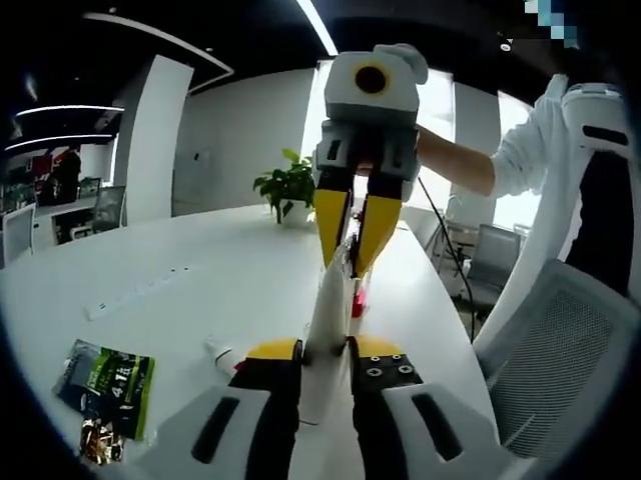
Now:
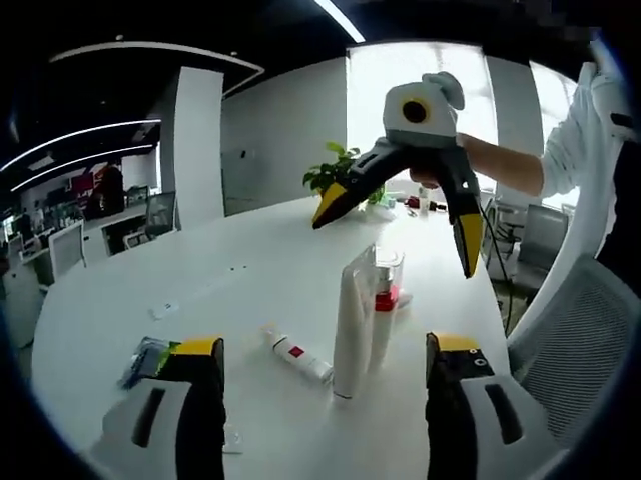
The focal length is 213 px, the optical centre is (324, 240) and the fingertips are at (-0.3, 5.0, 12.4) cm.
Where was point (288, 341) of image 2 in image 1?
[233, 354]
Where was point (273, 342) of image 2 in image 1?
[216, 355]
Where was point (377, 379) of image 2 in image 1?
[334, 401]
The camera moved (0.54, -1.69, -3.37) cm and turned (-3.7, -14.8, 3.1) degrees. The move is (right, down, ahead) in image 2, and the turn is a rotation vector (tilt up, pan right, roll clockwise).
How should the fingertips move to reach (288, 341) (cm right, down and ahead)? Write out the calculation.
Match in image 1: (233, 354)
Lens distortion: too large to triangulate
Estimated depth ≈ 25.6 cm
Right of the camera ≈ -4.8 cm
Down from the camera ≈ 13.4 cm
Offset = (right, down, depth) - fingertips = (-4.8, 13.4, 25.6) - (-0.3, 5.0, 12.4) = (-4.5, 8.4, 13.2) cm
Would the fingertips close on that exact spot? no
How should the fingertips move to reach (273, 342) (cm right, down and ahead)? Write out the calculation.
Match in image 1: (216, 355)
Lens distortion: too large to triangulate
Estimated depth ≈ 25.5 cm
Right of the camera ≈ -6.8 cm
Down from the camera ≈ 13.7 cm
Offset = (right, down, depth) - fingertips = (-6.8, 13.7, 25.5) - (-0.3, 5.0, 12.4) = (-6.5, 8.7, 13.1) cm
Would the fingertips close on that exact spot? no
